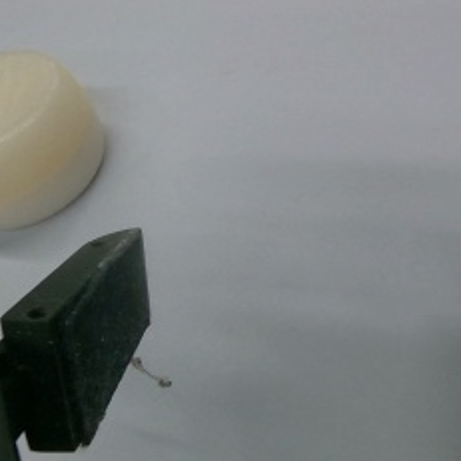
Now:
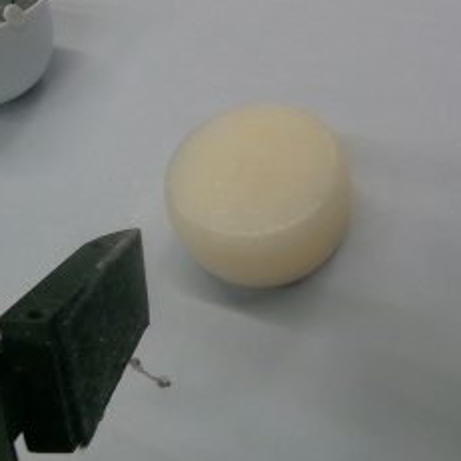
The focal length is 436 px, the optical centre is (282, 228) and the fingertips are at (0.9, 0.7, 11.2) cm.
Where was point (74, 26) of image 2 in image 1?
out of view
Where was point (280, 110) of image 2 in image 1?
[13, 54]
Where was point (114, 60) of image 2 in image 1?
out of view
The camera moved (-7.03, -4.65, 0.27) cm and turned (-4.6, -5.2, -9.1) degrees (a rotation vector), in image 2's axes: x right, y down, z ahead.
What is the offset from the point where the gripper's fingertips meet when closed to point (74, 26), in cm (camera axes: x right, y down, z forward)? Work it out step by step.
Same point in image 1: out of view, so can't triangulate
Depth ≈ 27.5 cm
Right of the camera ≈ -13.3 cm
Down from the camera ≈ -12.9 cm
Offset = (right, down, depth) - fingertips = (-13.3, -12.9, 27.5) - (0.9, 0.7, 11.2) = (-14.2, -13.6, 16.3) cm
If I closed now, would that point be between the fingertips? no
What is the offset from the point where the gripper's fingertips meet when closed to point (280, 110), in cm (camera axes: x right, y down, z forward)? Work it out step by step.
Same point in image 1: (13, 54)
Lens distortion: small
With the camera's turn undone = (13, 54) rotated by (4.6, 5.2, 9.1) degrees = (88, -16)
Parallax in x = 88 - 280 = -192 px
Pixels from centre = 88 - 282 = -194 px
Depth = (focal length · move right - pixels from centre · move ahead) / parallax = (436 · (-7.03) - (-194) · 0.27) / (-192) = (-3065.08 - (-52.38)) / (-192) = -3012.7 / (-192) = 15.7 cm
Right of the camera = (x - centre x) · depth / focal length = (280 - 282) · 15.7 / 436 = -0.1 cm
Down from the camera = (y - centre y) · depth / focal length = (110 - 228) · 15.7 / 436 = -4.2 cm
Offset = (right, down, depth) - fingertips = (-0.1, -4.2, 15.7) - (0.9, 0.7, 11.2) = (-1.0, -4.9, 4.5) cm
If I closed now, would that point be between the fingertips? no
